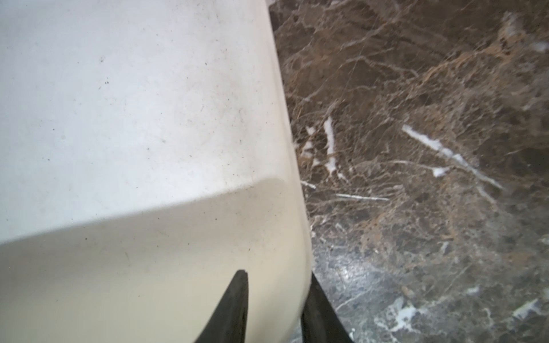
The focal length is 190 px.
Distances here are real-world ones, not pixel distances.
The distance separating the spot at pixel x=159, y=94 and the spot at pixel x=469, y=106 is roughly 8.9 inches.
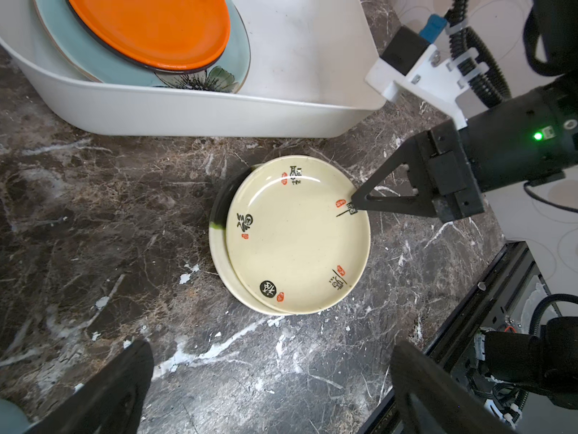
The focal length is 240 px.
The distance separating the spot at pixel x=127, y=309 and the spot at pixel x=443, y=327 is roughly 16.3 inches.
